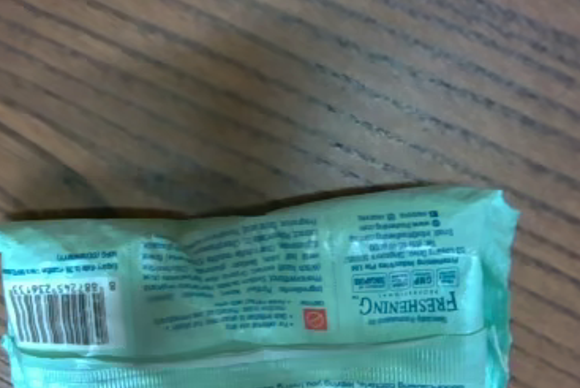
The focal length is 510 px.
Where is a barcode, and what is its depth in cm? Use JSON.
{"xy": [57, 317], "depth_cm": 11.6}
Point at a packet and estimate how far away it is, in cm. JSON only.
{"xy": [223, 331], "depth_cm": 11.4}
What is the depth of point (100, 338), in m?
0.116
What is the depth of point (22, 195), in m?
0.137
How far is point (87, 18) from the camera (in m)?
0.128
